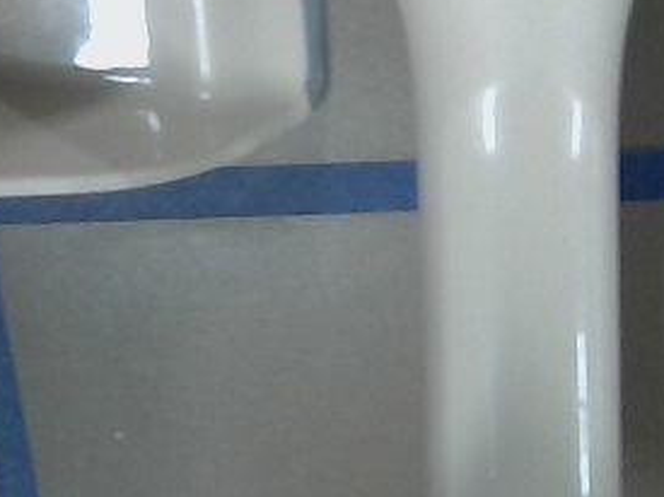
Less than 11 cm between the lens and pixel [18, 100]?
A. Yes B. No
B
pixel [575, 196] vs pixel [300, 387], which is further away
A. pixel [300, 387] B. pixel [575, 196]
A
What's the distance from my viewpoint to pixel [508, 329]?
A. 13 cm B. 28 cm
A
Pixel [476, 249] is less than 28 cm from camera, true?
A. No B. Yes
B
distance from camera to pixel [532, 114]?
A. 13 cm B. 6 cm
A
What is the depth value of pixel [493, 293]?
A. 25 cm B. 13 cm
B
How far is pixel [300, 387] from pixel [575, 196]?
A. 44 cm B. 27 cm C. 11 cm D. 17 cm
C
